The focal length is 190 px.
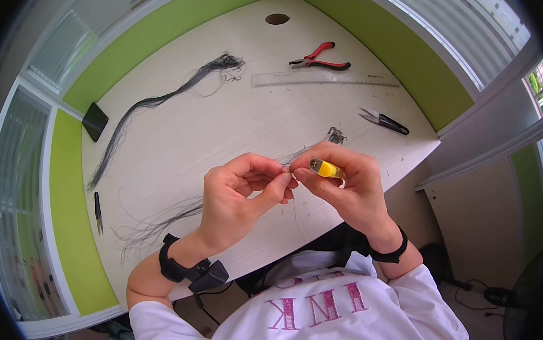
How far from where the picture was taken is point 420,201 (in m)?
0.97

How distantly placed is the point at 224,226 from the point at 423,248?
1576mm

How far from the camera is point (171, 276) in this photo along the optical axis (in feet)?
0.66

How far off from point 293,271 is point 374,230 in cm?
24.5

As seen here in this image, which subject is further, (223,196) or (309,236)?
(309,236)

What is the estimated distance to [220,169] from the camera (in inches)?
6.92

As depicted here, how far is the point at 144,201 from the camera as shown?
31.0 centimetres

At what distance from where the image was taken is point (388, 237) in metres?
0.18

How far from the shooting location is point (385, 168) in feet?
0.94

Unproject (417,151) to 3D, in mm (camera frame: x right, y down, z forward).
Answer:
(271, -36, 286)

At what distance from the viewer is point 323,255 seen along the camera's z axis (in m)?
0.40

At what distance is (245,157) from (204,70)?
0.29 meters

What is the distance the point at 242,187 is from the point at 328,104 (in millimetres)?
217

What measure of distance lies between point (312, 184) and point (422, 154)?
274mm

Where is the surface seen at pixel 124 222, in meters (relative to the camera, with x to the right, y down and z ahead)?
(-0.306, 0.109, 0.306)

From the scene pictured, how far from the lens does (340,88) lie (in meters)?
0.32

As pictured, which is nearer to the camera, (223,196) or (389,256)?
(223,196)

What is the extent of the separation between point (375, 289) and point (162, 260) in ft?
0.94

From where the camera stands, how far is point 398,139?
0.960ft

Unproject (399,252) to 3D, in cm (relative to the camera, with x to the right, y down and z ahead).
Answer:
(18.0, 11.6, 21.2)
